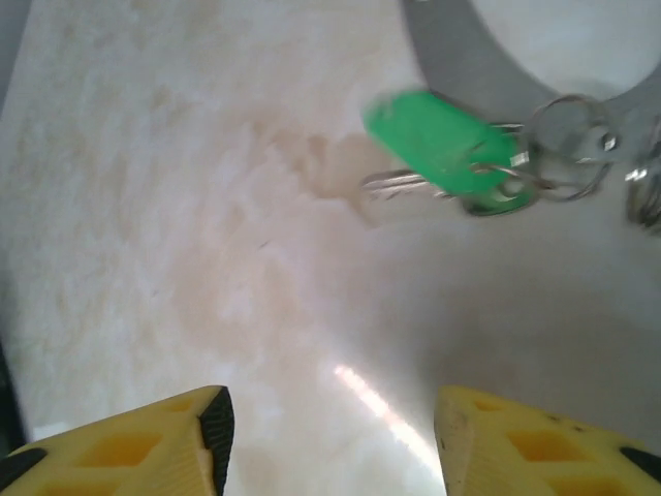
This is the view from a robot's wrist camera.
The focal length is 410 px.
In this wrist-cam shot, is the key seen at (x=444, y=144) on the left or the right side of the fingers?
Right
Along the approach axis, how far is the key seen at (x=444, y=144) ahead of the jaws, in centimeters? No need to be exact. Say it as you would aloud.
Four centimetres
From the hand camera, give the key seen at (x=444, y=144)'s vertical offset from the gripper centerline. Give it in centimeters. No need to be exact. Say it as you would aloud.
Up: five centimetres
